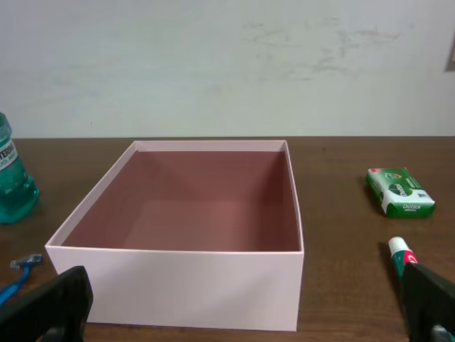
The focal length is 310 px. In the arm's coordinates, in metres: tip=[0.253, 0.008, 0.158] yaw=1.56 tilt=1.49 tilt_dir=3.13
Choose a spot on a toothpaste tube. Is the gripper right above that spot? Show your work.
Toothpaste tube: at (400, 252)
Where the gripper would land: below the image
Offset right in the image ≈ 0.158 m
Offset up in the image ≈ 0.164 m
Image right, in the arm's axes = (cos(yaw), sin(yaw)) = (cos(1.56), sin(1.56)) = (0.011, 1.000)
Image up, in the arm's axes = (-sin(yaw), cos(yaw)) = (-1.000, 0.011)
Move = offset right × image right + offset up × image up = 0.158 × (0.011, 1.000) + 0.164 × (-1.000, 0.011) = (-0.162, 0.160) m
New position = tip + move = (0.253, 0.008) + (-0.162, 0.160) = (0.091, 0.168) m
Distance to move = √((-0.162)² + 0.160²) = 0.228 m
Lined up (within 0.02 m)? 0.228 ≥ 0.02, so no
